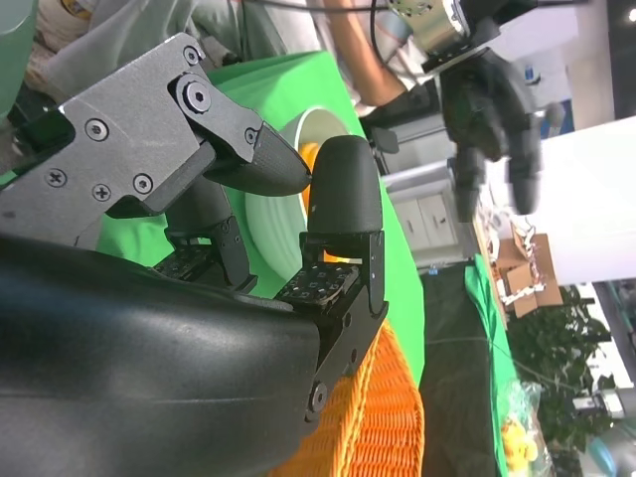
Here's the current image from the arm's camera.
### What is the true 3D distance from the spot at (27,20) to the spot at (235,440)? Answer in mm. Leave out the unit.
390

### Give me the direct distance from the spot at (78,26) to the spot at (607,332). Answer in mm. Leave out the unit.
4898

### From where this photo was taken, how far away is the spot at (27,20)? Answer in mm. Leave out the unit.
314

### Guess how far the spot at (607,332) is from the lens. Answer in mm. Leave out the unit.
3954

